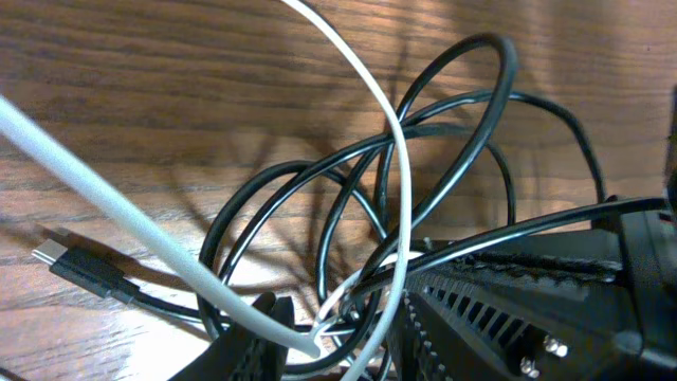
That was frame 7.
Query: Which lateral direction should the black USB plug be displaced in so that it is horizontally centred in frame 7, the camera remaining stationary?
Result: right
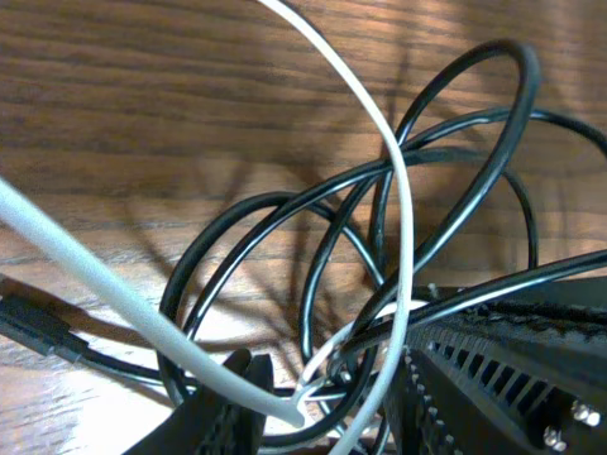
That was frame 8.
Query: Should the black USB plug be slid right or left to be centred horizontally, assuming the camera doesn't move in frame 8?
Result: right
